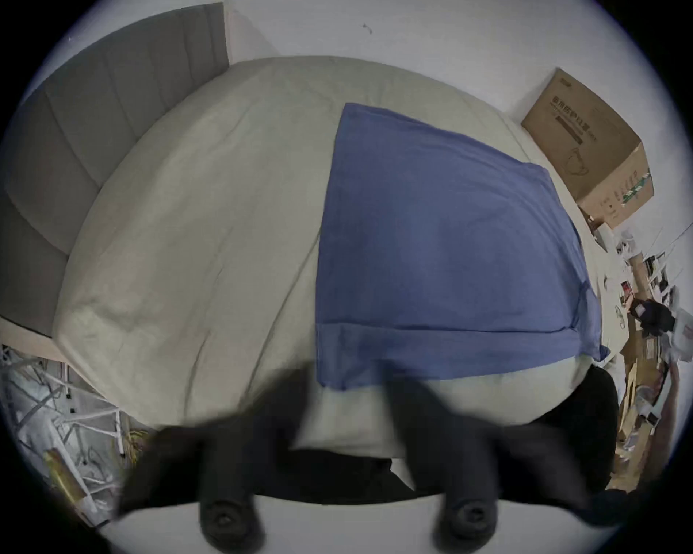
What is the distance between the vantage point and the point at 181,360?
0.142 metres

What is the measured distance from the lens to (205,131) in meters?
0.254

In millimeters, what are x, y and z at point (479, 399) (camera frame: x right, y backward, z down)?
(147, -174, 136)

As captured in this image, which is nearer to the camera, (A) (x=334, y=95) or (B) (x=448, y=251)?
(B) (x=448, y=251)

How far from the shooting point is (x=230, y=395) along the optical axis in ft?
0.464

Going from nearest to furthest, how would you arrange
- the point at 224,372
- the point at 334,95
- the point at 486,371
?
the point at 224,372 → the point at 486,371 → the point at 334,95

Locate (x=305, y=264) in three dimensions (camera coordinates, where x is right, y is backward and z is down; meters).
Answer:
(-0.038, -0.191, -0.011)

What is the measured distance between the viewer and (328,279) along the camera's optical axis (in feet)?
0.625

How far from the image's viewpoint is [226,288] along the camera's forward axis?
0.172m

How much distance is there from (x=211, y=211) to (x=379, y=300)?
0.681 feet

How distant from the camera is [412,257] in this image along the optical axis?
0.211 metres

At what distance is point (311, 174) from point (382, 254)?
0.132 metres

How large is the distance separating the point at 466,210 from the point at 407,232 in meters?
0.119

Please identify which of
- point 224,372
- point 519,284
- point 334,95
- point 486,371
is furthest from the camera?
point 334,95

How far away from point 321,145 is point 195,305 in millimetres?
258

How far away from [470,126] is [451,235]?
0.441 meters

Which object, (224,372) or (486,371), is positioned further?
(486,371)

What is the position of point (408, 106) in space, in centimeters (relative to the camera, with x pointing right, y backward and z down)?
(14.5, -36.4, -39.8)

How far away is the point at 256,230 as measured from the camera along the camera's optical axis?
7.74 inches

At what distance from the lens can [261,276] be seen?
0.594ft

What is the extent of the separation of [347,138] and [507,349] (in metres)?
0.364

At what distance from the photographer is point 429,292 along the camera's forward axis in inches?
7.93
